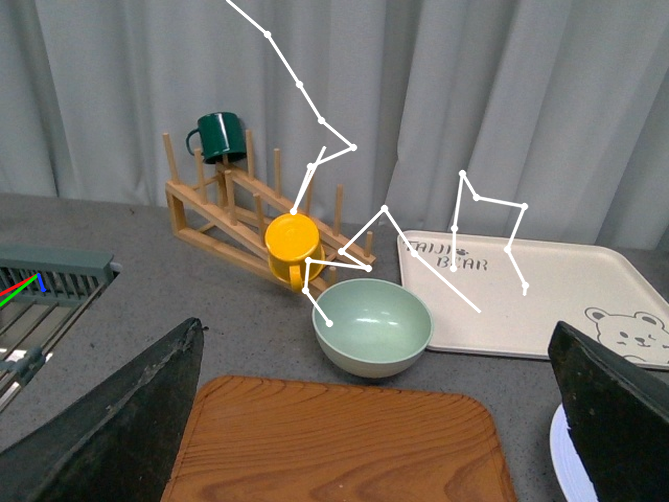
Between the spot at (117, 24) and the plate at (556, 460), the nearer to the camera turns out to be the plate at (556, 460).
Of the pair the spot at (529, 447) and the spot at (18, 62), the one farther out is the spot at (18, 62).
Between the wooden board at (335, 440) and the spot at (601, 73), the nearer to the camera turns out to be the wooden board at (335, 440).
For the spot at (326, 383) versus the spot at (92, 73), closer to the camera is the spot at (326, 383).
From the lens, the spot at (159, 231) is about 70.9 cm away.
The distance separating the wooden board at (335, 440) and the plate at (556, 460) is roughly 19.7 cm.
